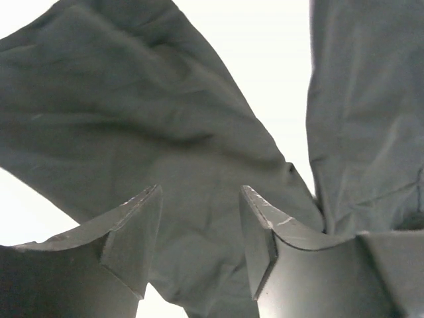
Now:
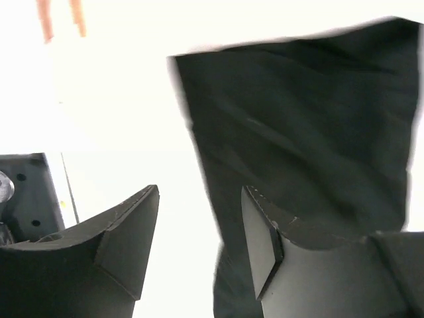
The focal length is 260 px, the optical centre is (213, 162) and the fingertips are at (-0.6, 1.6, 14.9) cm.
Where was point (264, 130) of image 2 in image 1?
[58, 118]
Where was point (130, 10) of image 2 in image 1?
out of view
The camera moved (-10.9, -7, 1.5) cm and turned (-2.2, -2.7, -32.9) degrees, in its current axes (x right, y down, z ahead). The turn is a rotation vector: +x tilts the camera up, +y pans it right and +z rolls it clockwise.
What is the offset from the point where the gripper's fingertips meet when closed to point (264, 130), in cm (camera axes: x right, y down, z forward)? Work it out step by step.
Same point in image 1: (58, 118)
Lens distortion: small
With the camera's turn undone = (58, 118) rotated by (2.2, 2.7, 32.9) degrees = (122, 36)
Disparity in x = 122 − 264 = -142 px
Pixels from centre = 122 − 213 = -91 px
Depth = (focal length × move right − pixels from centre × move ahead) ÷ disparity = (260 × (-10.9) − (-91) × 1.5) ÷ (-142) = (-2834 − (-136.5)) ÷ (-142) = -2697.5 ÷ (-142) = 19.0 cm
Right of the camera = (x − centre x) × depth ÷ focal length = (264 − 213) × 19.0 ÷ 260 = 3.7 cm
Down from the camera = (y − centre y) × depth ÷ focal length = (130 − 162) × 19.0 ÷ 260 = -2.3 cm
From the fingertips = (right, down, depth) − fingertips = (3.7, -2.3, 19.0) − (-0.6, 1.6, 14.9) = (4.3, -3.9, 4.1) cm
Would the fingertips close on that exact spot? no
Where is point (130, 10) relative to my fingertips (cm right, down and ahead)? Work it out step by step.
Same point in image 1: out of view, so can't triangulate
Estimated depth ≈ 14.9 cm
Right of the camera ≈ -4.9 cm
Down from the camera ≈ -8.8 cm
From the fingertips = (right, down, depth) − fingertips = (-4.9, -8.8, 14.9) − (-0.6, 1.6, 14.9) = (-4.3, -10.4, 0.0) cm
Would the fingertips close on that exact spot? no
